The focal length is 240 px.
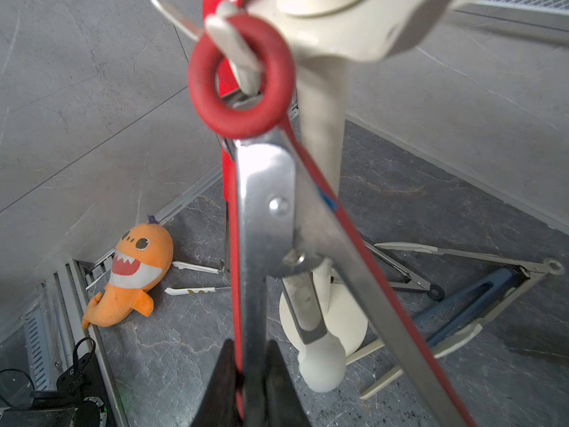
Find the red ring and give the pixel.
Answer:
(241, 77)

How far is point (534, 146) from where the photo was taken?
0.424 m

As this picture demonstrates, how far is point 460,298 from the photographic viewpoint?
402 millimetres

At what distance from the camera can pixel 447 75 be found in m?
0.444

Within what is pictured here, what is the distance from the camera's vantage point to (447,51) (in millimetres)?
424

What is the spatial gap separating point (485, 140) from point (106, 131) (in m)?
0.687

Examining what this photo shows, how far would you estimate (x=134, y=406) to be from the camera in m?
0.358

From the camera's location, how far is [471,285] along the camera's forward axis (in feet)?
1.312

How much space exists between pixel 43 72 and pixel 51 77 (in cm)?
1.1

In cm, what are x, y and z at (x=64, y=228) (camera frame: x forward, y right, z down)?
(45.4, -47.0, 3.1)

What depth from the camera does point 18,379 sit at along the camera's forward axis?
38.7 centimetres

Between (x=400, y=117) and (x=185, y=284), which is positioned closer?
(x=185, y=284)

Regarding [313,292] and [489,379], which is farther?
[489,379]

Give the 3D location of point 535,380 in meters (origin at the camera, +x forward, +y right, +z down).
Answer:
(0.352, 0.318, 0.200)

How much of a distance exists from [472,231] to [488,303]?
11.7 cm

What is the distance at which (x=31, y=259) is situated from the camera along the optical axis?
43.8cm

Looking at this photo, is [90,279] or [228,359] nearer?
[228,359]

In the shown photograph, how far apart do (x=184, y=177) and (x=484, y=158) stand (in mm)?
634
